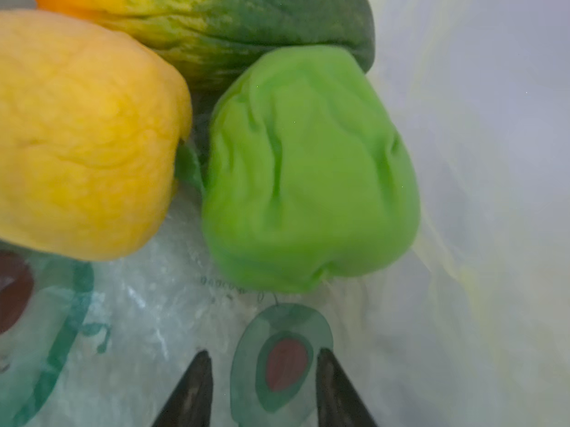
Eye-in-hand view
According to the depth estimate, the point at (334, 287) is 0.149 metres from the camera.
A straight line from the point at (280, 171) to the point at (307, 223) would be 0.016 metres long.
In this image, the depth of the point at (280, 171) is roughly 0.088 metres.
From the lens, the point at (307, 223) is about 0.088 metres away.
